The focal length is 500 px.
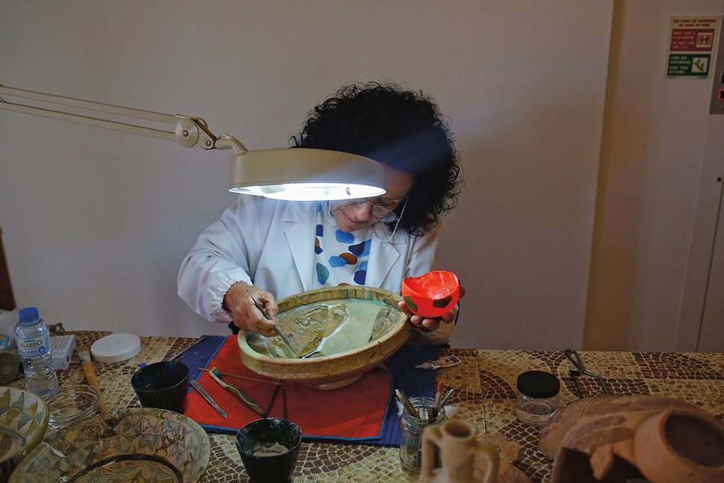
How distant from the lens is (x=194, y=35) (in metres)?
2.43

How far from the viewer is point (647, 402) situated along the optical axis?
900 millimetres

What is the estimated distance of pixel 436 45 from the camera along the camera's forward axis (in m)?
2.33

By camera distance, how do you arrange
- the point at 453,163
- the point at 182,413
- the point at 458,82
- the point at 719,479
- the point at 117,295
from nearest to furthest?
the point at 719,479 → the point at 182,413 → the point at 453,163 → the point at 458,82 → the point at 117,295

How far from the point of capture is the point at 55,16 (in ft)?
8.05

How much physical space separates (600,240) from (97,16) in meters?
2.77

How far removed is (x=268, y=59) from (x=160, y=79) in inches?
22.2

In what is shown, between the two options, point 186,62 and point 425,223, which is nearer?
point 425,223

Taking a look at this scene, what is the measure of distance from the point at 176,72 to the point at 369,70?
962 millimetres

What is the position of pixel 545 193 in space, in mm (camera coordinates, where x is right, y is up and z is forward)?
(915, 238, 2469)

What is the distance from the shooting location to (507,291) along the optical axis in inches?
104

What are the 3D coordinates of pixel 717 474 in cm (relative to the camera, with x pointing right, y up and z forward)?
(53, -35, 74)

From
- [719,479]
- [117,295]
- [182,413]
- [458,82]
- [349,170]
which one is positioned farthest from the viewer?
[117,295]

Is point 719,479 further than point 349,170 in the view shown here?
No

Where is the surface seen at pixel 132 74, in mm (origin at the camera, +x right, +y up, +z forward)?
(-1154, 840, 2496)

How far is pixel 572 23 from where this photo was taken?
2.25 metres

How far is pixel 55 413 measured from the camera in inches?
50.8

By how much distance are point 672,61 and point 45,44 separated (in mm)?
3043

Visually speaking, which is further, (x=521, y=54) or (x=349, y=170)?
(x=521, y=54)

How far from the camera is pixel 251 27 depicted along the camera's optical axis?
7.84 feet

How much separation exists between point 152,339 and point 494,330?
1.76 m

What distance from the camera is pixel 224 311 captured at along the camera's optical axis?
1737mm

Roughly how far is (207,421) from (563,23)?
2187 millimetres
